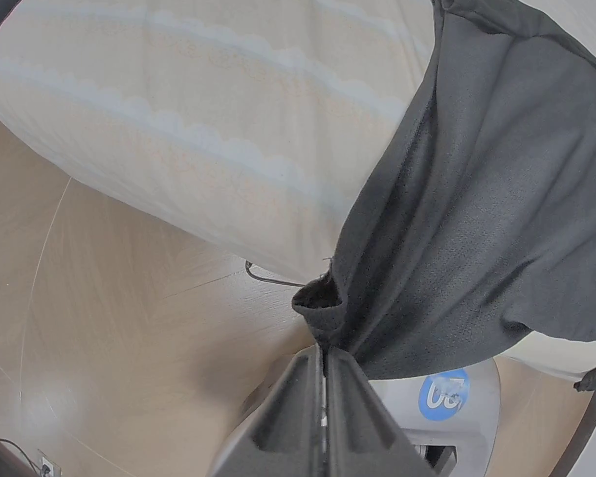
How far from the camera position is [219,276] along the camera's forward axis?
54.9 centimetres

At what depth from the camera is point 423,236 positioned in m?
0.134

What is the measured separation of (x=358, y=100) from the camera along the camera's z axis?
15.1 cm

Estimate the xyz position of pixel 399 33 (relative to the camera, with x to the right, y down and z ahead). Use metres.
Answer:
(0.078, -0.163, 0.154)

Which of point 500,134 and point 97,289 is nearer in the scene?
point 500,134

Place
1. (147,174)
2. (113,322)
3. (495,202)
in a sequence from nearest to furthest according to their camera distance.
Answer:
(495,202) < (147,174) < (113,322)

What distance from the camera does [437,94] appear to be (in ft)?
0.483

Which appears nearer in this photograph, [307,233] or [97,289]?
[307,233]

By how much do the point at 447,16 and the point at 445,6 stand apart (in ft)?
0.044

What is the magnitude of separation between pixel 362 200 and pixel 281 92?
8.7 centimetres

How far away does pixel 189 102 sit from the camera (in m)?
0.144

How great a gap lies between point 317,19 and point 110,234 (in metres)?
0.621

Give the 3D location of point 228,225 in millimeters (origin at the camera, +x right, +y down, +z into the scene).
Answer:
(-46, -9, 166)

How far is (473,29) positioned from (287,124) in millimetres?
200

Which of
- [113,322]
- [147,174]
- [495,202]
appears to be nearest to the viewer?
[495,202]

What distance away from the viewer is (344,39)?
15.2cm

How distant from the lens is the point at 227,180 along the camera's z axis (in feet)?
0.491

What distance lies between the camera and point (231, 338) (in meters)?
0.547

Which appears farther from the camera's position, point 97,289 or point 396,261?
point 97,289

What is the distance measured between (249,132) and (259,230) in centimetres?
6.1

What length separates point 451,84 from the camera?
0.476 ft

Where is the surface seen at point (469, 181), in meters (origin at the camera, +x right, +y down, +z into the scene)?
(0.110, -0.036, 0.138)

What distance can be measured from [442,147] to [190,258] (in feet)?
1.757
